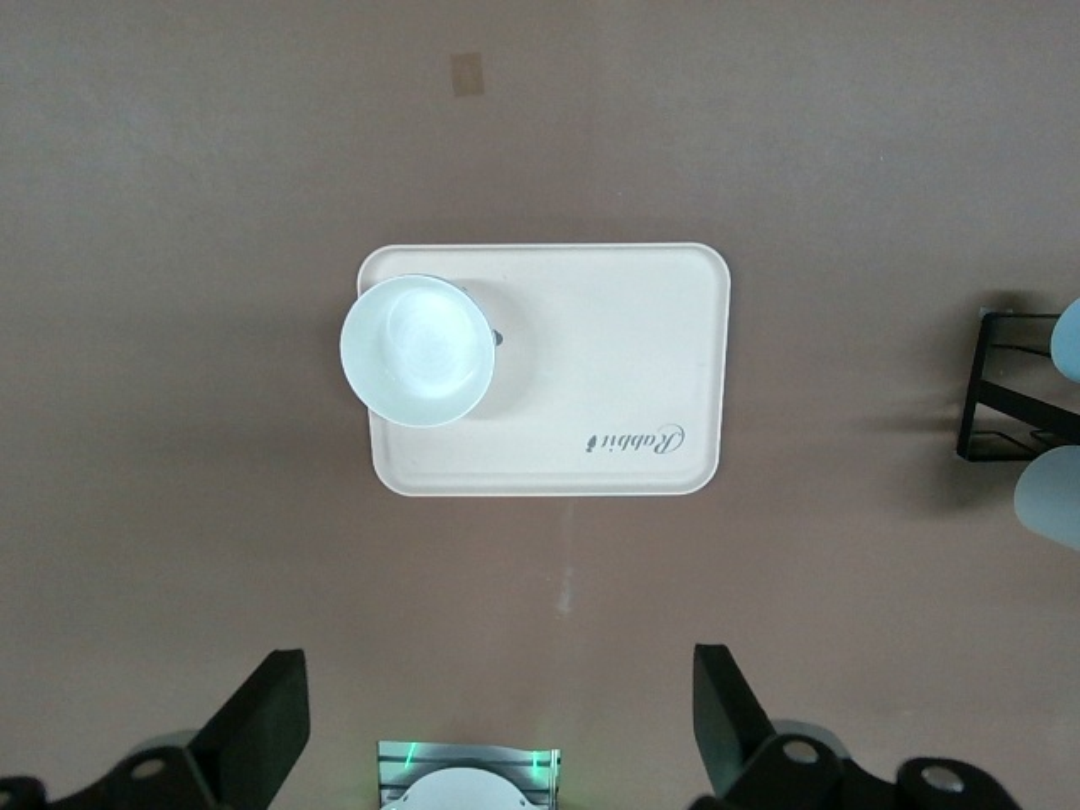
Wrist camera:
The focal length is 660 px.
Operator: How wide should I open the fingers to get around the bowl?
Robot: approx. 120 millimeters
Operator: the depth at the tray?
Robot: approx. 557 millimeters
